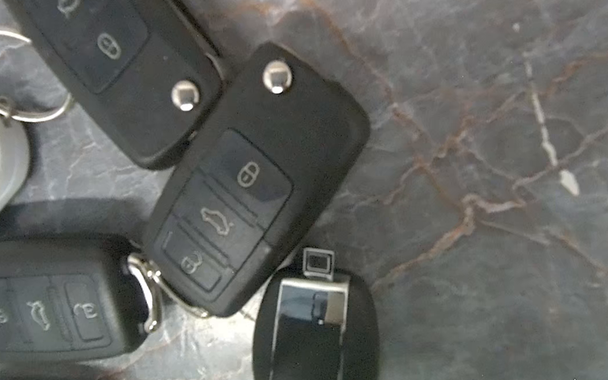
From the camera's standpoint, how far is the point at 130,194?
0.395ft

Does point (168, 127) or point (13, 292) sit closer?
point (168, 127)

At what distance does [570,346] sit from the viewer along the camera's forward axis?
0.093 meters

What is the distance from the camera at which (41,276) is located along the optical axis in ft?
0.368

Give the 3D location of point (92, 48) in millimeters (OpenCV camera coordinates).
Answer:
(-49, -31, 95)

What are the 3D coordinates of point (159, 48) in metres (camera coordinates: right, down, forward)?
(-0.032, -0.030, 0.091)

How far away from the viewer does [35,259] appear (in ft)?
0.372

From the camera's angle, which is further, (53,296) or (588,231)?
(53,296)

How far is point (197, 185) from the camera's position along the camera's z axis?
95 millimetres

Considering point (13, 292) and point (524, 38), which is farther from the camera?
point (13, 292)

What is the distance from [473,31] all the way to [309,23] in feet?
0.131

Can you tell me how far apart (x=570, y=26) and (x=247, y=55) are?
0.077 m

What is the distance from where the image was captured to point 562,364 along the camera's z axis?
9.4 centimetres

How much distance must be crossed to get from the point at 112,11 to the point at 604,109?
4.49 inches

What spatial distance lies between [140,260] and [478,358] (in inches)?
3.70

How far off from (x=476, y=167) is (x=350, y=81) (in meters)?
0.037

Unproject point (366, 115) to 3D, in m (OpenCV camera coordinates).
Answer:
(0.015, -0.016, 0.087)

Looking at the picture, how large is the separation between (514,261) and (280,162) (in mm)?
62

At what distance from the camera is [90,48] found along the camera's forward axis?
95mm

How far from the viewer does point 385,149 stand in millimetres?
96

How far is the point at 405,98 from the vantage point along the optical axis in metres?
0.092
